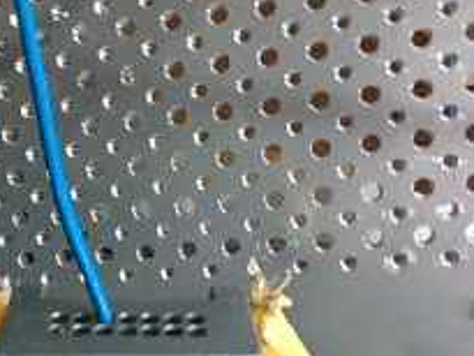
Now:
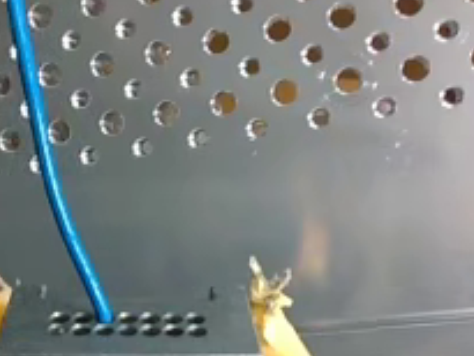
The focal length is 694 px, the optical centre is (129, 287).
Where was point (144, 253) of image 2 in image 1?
hidden
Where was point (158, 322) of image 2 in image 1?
on the gripper
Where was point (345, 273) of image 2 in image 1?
out of view
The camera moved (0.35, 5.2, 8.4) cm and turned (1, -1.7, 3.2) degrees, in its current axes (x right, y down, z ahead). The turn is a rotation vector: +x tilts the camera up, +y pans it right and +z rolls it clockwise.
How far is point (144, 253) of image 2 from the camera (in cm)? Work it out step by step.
Same point in image 1: hidden, so can't triangulate
Depth ≈ 27.4 cm
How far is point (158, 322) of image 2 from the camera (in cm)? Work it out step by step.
Same point in image 1: it moves with the camera, so can't triangulate
Depth ≈ 11.6 cm
